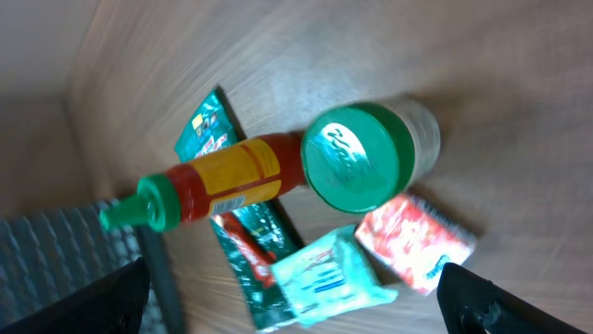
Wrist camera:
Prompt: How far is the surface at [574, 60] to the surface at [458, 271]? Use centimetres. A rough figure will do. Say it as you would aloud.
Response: sixteen centimetres

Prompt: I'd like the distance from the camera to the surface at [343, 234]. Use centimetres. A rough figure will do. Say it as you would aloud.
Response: twenty-eight centimetres

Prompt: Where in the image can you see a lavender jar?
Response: not found

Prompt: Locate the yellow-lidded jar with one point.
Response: not visible

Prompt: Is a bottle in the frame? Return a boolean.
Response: true

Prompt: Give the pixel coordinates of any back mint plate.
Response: not in this picture

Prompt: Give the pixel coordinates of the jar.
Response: [364, 159]

